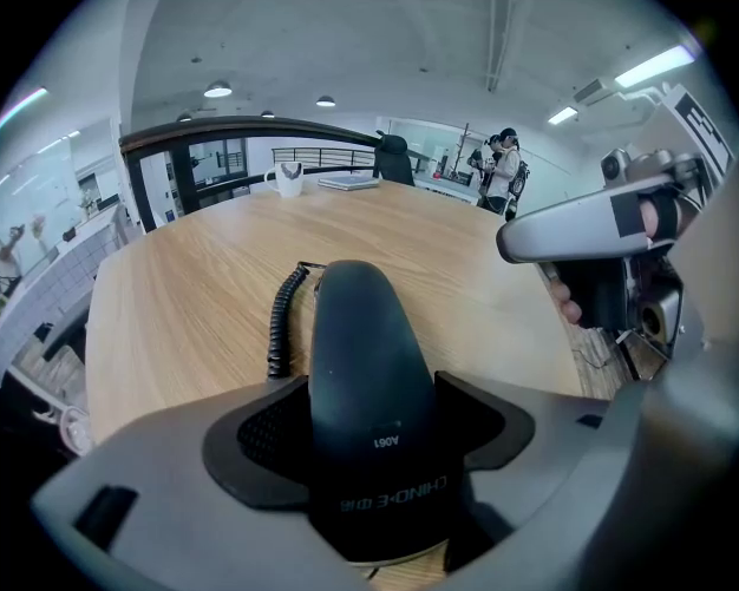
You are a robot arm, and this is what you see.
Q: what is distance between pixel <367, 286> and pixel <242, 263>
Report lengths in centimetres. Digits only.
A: 17.7
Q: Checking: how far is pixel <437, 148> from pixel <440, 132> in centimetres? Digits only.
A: 42.4
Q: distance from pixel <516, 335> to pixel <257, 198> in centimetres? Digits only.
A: 62.0
